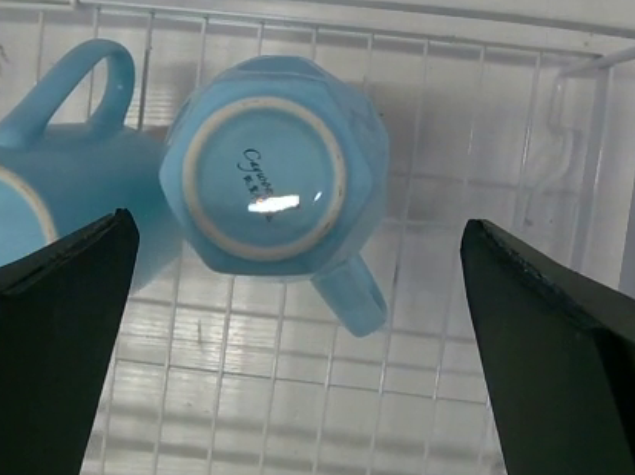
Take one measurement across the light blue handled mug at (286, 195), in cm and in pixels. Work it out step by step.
True size ~ 6.5 cm
Edge pixels: (164, 194), (383, 196)
Size in pixels = sqrt((383 - 164)**2 + (196 - 194)**2) = 219 px
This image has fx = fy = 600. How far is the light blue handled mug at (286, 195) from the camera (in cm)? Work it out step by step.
Depth = focal length * true size / size in pixels = 600 * 6.5 / 219 = 17.8 cm
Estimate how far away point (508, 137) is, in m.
0.323
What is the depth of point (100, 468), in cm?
34.0
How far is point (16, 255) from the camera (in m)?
0.184
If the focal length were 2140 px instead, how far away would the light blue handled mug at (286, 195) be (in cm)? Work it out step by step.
Depth = focal length * true size / size in pixels = 2140 * 6.5 / 219 = 63.5 cm
